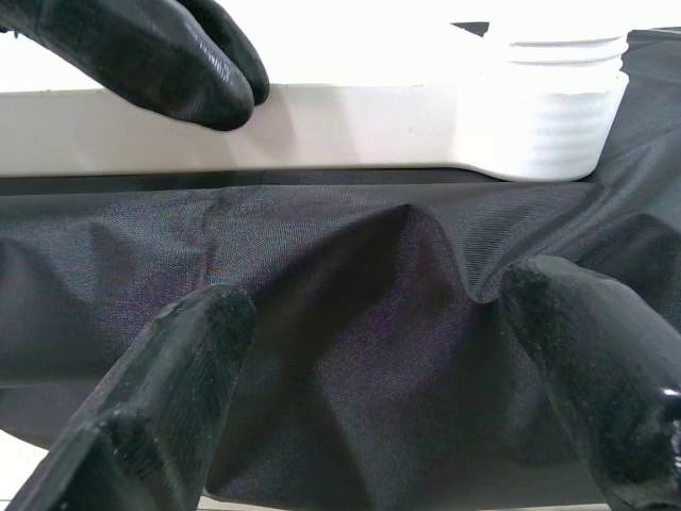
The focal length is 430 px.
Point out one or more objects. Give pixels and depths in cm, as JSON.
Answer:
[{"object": "black cloth", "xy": [351, 308], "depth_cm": 13.1}]

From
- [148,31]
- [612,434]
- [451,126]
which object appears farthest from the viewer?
[451,126]

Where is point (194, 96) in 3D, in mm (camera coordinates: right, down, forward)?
(-40, -42, 116)

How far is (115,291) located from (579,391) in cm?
12.5

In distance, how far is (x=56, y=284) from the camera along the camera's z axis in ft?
0.443

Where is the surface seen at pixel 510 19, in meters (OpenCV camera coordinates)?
(0.056, -0.077, 0.140)

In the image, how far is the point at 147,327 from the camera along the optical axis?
78 mm

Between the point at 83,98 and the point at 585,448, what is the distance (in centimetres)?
18.6

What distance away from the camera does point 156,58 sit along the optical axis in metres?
0.107

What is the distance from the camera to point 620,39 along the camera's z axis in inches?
5.41

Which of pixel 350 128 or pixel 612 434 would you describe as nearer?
pixel 612 434

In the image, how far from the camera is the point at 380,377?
132mm

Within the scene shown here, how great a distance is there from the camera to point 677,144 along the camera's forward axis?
14.9cm

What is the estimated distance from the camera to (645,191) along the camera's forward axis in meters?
0.130

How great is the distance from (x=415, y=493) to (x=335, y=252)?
0.261 ft

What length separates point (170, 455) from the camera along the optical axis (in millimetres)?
64

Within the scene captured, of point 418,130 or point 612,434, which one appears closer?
point 612,434

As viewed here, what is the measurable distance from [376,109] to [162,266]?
0.315 feet
